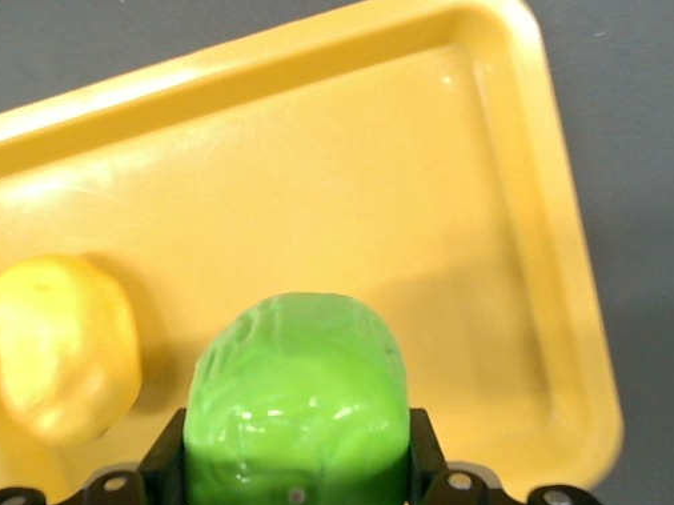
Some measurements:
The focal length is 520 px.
Prompt: camera to the potato @ <61, 347> distance pls
[A] 16.6 inches [B] 8.6 inches
Response: [B]

Prompt: Camera-to-apple @ <295, 431> range?
[A] 3.2 inches [B] 4.6 inches
Response: [B]

Prompt: What is the depth value of the point at <356, 485>?
[A] 4.7 inches [B] 0.7 inches [C] 2.5 inches [D] 1.4 inches
Response: [A]

